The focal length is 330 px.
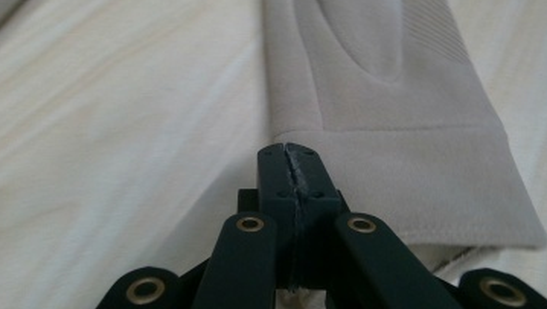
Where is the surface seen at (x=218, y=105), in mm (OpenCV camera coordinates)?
(-21, -19, 125)

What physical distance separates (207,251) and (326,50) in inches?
3.46

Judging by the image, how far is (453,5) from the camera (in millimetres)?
169

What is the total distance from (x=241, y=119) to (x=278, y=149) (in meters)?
0.031

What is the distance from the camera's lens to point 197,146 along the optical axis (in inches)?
4.64

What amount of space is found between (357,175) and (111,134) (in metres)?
0.085

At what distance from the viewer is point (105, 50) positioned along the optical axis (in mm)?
126

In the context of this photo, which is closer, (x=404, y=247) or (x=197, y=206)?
(x=404, y=247)

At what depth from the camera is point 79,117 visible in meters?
0.114

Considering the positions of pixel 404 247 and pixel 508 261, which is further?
pixel 508 261

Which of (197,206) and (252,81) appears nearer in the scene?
(197,206)

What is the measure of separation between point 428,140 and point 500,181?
25mm

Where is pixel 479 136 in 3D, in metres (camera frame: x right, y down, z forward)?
(0.072, -0.006, 0.120)

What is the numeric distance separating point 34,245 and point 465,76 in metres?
0.167

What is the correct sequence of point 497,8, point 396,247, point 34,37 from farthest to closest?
point 497,8, point 34,37, point 396,247

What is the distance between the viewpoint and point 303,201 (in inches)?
3.08

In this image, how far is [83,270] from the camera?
0.097m

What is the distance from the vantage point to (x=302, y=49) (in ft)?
0.425

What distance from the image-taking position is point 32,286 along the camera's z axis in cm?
9.3

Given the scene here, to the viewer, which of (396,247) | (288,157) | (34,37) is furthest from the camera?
(34,37)

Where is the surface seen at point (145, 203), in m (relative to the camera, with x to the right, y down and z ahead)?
(-0.043, 0.016, 0.107)

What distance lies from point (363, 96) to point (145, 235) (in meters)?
0.090

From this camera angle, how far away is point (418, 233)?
0.097 m
